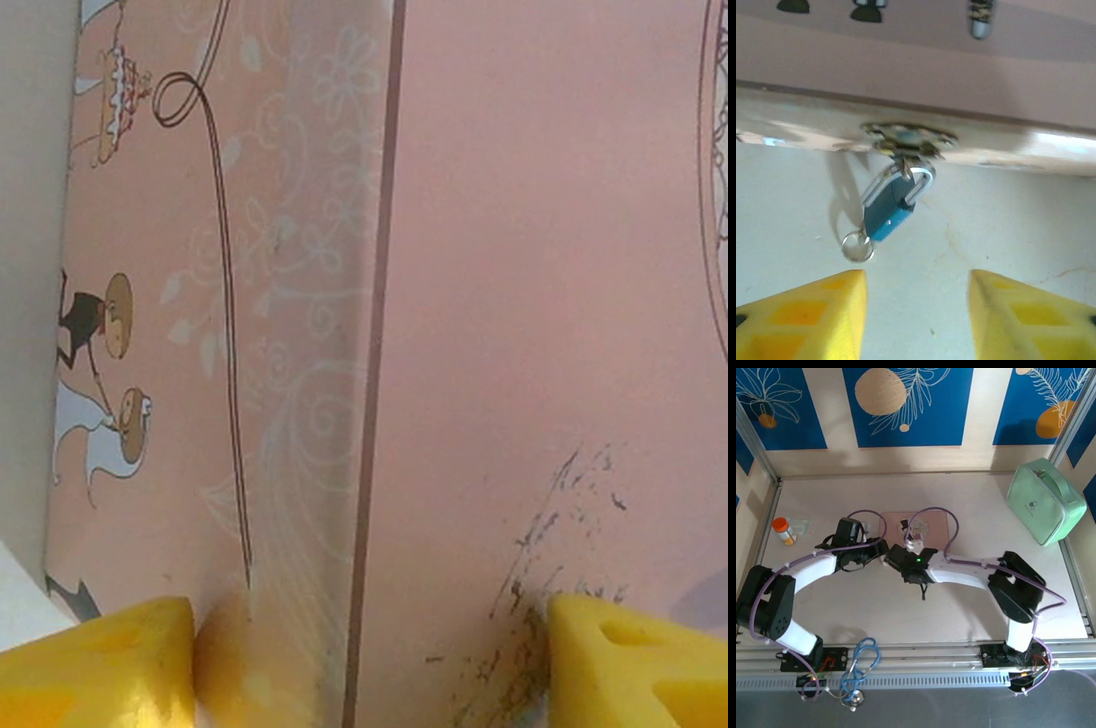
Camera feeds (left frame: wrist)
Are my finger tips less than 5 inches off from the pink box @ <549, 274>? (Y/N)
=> Y
